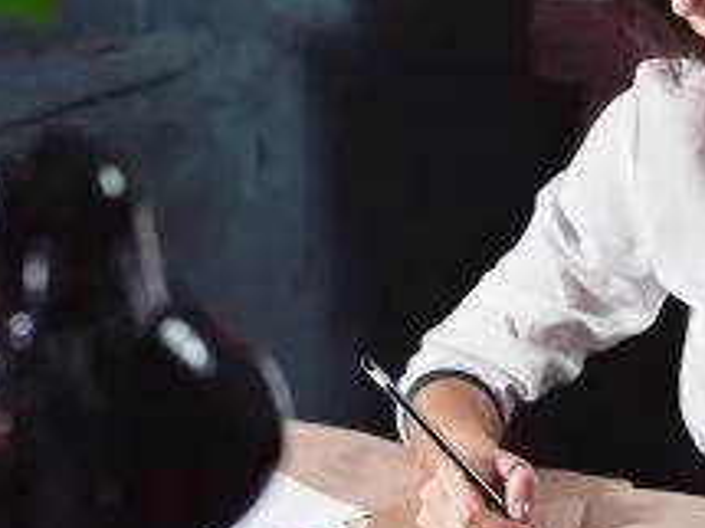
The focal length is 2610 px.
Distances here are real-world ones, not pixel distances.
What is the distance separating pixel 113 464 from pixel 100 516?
0.02 m

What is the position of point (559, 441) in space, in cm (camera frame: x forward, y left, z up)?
(314, -25, -21)

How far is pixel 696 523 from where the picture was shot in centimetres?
151

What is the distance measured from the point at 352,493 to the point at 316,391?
1.56 m

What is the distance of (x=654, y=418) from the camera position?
10.1 ft

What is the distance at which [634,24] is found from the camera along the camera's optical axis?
6.28ft

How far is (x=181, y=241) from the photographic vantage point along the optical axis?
3.02 metres

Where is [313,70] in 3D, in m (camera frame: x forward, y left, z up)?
(3.14, 0.05, 0.23)

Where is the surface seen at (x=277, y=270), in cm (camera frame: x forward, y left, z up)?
(315, 9, -1)

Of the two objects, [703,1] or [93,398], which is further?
[703,1]

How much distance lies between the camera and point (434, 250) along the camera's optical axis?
3.31m

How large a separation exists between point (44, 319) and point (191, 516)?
8cm

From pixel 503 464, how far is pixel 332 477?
5.3 inches

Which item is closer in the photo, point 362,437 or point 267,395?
point 267,395

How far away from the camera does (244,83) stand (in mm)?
3058

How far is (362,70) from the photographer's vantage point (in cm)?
318

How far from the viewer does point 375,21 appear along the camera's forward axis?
3.18 m

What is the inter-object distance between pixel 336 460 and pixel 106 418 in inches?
37.0

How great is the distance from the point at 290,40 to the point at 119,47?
27 centimetres

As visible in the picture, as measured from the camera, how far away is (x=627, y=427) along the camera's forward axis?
3095 millimetres
